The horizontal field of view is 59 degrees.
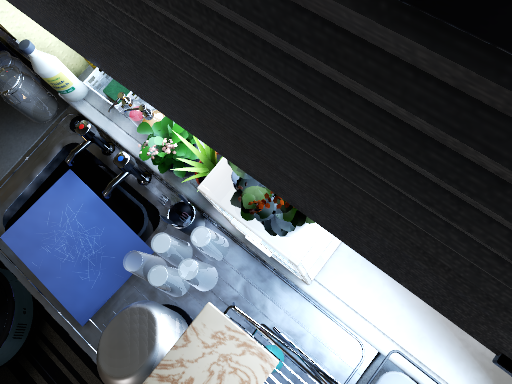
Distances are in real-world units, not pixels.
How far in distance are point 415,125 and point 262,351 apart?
0.86 metres

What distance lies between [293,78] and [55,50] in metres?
1.38

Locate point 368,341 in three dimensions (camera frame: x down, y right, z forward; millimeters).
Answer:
(363, 273, 1106)

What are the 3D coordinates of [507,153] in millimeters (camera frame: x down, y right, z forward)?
(-14, 94, 170)

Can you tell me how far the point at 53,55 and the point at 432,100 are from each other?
1.47m

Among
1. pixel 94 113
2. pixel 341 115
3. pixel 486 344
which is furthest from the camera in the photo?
pixel 94 113

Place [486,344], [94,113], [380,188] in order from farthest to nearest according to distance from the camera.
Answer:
1. [94,113]
2. [486,344]
3. [380,188]

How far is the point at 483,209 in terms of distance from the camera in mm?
225

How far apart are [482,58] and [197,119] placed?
0.50 m

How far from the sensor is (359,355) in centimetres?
114.8

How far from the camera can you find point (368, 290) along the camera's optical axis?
1141 mm

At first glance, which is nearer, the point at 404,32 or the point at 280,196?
the point at 404,32

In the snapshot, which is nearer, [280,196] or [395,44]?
[395,44]

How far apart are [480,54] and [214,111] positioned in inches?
12.97

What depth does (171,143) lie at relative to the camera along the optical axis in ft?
3.86

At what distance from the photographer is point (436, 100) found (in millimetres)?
176

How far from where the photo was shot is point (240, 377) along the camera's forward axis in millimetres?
970

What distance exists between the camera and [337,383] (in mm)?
1114

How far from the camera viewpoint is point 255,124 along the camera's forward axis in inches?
15.10

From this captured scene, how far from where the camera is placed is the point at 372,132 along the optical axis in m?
0.23

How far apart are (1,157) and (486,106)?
5.541 ft

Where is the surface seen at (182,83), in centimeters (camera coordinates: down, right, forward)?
(-10.1, -6.9, 42.5)

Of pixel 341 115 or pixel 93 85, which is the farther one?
pixel 93 85
